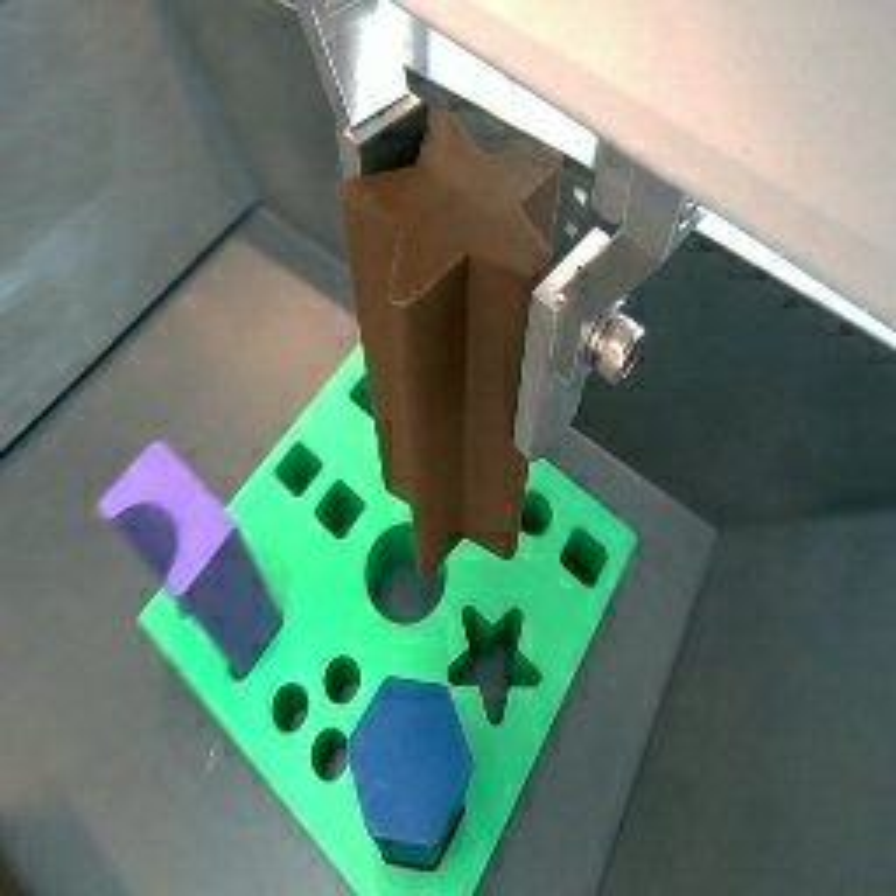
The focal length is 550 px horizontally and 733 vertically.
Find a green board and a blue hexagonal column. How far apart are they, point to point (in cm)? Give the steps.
Green board: at (320, 519), depth ≈ 38.2 cm
Blue hexagonal column: at (407, 754), depth ≈ 21.3 cm
Gap across the image ≈ 8.8 cm
Depth gap = 38.2 − 21.3 = 16.9 cm
Distance = √(gap across the image² + depth gap²) = √(8.8² + 16.9²) = 19.1 cm
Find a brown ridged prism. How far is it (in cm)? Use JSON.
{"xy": [446, 250], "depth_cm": 11.6}
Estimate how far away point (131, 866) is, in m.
0.328
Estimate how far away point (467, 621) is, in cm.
35.7
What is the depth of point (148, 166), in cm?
50.5
